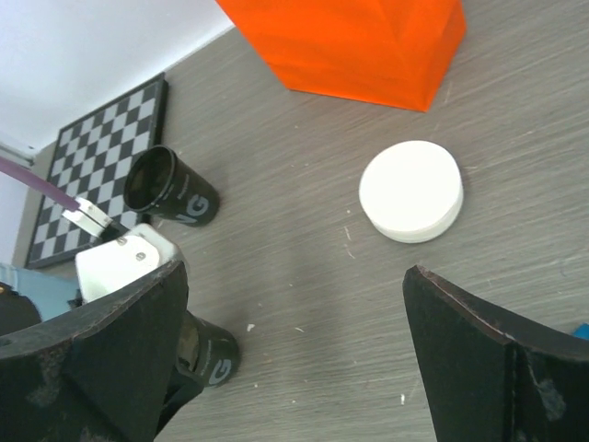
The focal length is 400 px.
1. Depth-wise, which is further back, the spot at pixel (216,191) or the spot at pixel (243,364)?
spot at pixel (216,191)
2. the spot at pixel (512,238) further from lens than the spot at pixel (128,119)
Reply YES or NO.
NO
3. Is the spot at pixel (554,174) more in the foreground than the spot at pixel (512,38)? Reply YES or NO.
YES
4. What depth does the camera see the spot at pixel (78,196) at (centimetres)? Number only.
71.4
5. If you measured straight from the spot at pixel (554,174) to the spot at pixel (78,196) with a ruler, what would you get (centimetres)? Number only.
71.6
